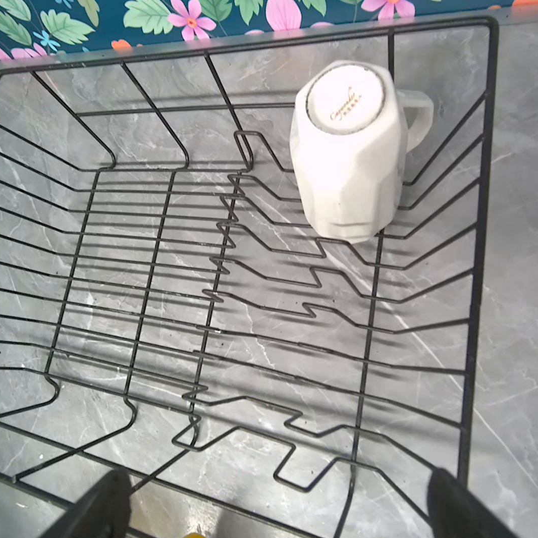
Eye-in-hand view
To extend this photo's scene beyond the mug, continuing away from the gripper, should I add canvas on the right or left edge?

right

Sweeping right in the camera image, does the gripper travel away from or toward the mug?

toward

